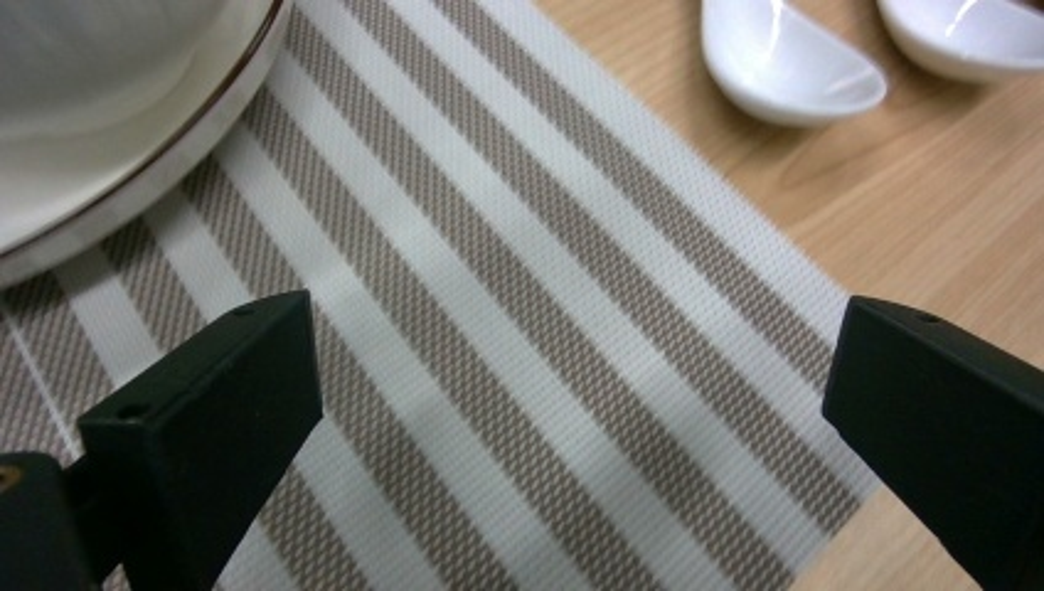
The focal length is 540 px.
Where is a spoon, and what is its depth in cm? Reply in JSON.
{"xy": [796, 77], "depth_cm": 15.2}
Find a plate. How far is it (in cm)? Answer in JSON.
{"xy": [82, 180], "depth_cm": 12.9}
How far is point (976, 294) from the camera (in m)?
0.137
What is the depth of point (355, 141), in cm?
14.5
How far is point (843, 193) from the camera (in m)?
0.147
